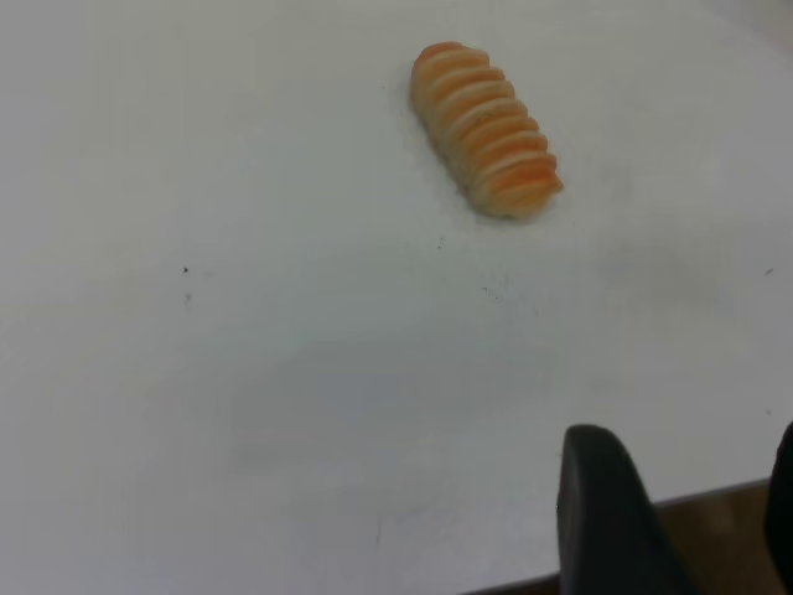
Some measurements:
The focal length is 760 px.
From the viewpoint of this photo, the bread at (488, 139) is 19.3 inches away.
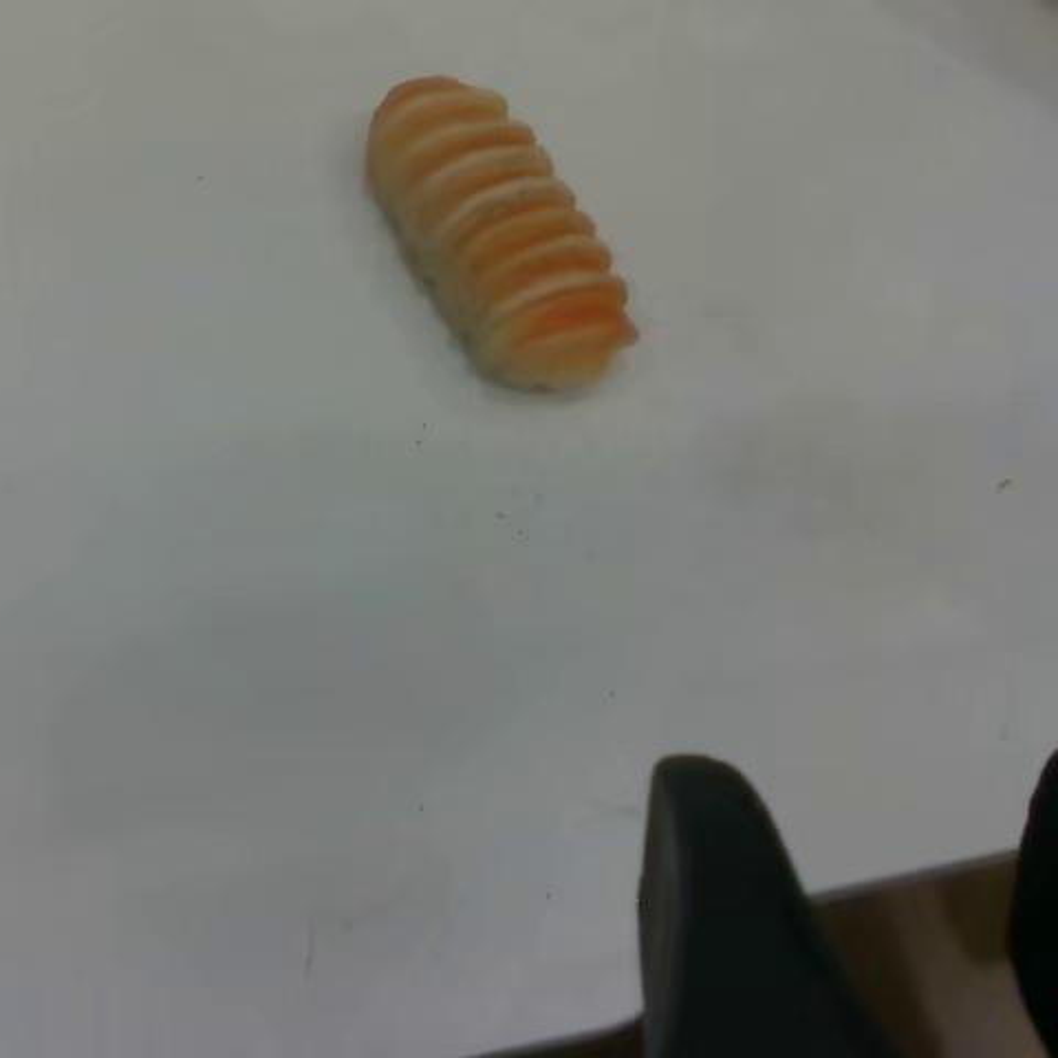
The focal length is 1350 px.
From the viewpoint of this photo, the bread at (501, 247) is 19.4 inches away.
